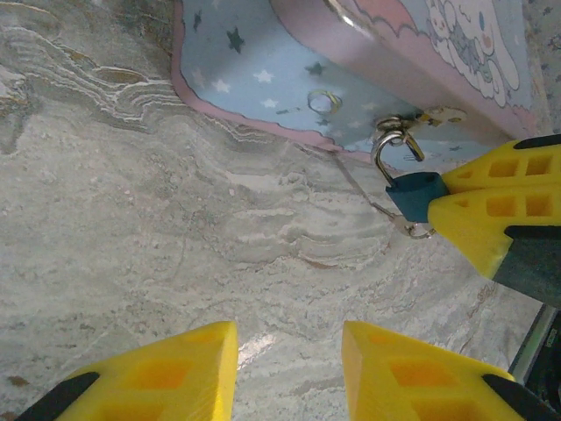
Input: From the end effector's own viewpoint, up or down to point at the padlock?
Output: Up from the camera's view.
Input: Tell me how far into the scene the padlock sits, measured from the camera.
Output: Estimated at 150 mm.
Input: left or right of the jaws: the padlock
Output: Right for the padlock.
